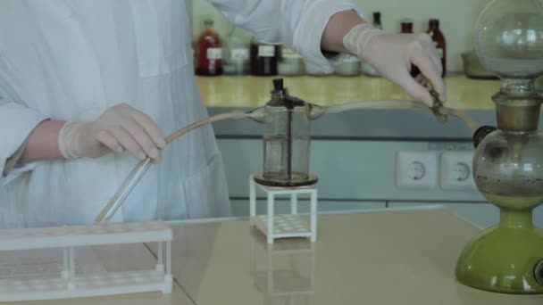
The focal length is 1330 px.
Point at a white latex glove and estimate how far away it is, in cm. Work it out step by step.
Pixel: (112, 135)
Edges: (58, 139), (160, 132)
Size in the image = sqrt((160 - 58)^2 + (139 - 132)^2) = 102 px
True size: about 14.8 cm
Depth = focal length * true size / size in the image = 1330 * 14.8 / 102 = 193.0 cm
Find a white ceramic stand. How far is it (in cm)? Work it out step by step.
Pixel: (286, 220)
Edges: (249, 198), (316, 225)
Size in the image = sqrt((316 - 249)^2 + (225 - 198)^2) = 72 px
True size: about 10.6 cm
Depth = focal length * true size / size in the image = 1330 * 10.6 / 72 = 195.8 cm
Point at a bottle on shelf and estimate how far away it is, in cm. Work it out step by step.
Pixel: (364, 64)
Edges: (368, 75), (378, 12)
Size in the image = sqrt((378 - 368)^2 + (75 - 12)^2) = 64 px
True size: about 15.1 cm
Depth = focal length * true size / size in the image = 1330 * 15.1 / 64 = 313.8 cm
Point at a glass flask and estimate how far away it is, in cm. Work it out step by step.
Pixel: (286, 140)
Edges: (282, 79), (287, 186)
Size in the image = sqrt((287 - 282)^2 + (186 - 79)^2) = 107 px
True size: about 15.8 cm
Depth = focal length * true size / size in the image = 1330 * 15.8 / 107 = 196.4 cm
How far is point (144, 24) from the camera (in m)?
2.147
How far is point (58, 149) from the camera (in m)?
2.017
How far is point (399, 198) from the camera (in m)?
2.642
